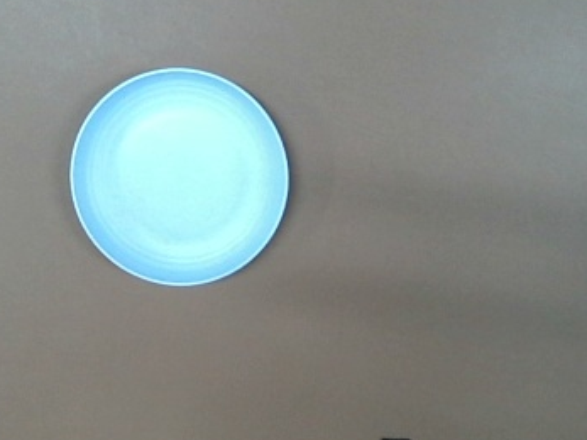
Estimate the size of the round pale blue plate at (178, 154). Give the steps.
Physical size ≈ 19.9 cm
Edge pixels: (101, 99), (256, 253)
Apparent size = √((256 − 101)² + (253 − 99)²) = 218 px
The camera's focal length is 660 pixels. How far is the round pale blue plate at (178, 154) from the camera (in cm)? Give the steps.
Distance = focal length × physical size / apparent size = 660 × 19.9 / 218 = 60.2 cm
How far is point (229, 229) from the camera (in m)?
0.623
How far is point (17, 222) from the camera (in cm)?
63.6
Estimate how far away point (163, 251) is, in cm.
62.8
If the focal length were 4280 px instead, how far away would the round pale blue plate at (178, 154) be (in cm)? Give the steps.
Distance = focal length × physical size / apparent size = 4280 × 19.9 / 218 = 390.7 cm
